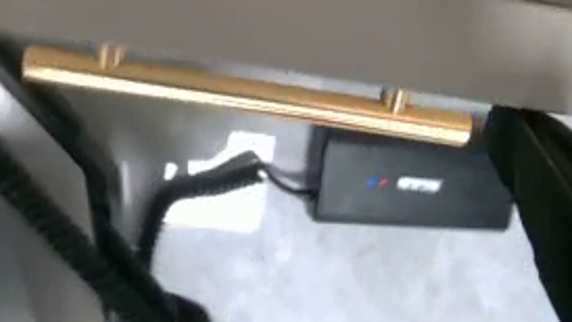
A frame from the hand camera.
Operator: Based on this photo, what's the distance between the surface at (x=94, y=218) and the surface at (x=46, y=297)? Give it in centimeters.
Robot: ~6.9 cm
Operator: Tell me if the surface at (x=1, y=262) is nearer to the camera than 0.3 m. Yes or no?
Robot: No
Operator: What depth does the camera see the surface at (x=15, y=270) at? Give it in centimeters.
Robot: ~47.1 cm
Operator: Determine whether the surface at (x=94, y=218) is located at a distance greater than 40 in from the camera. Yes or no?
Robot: No
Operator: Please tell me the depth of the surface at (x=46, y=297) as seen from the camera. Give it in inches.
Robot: ~19.1 in
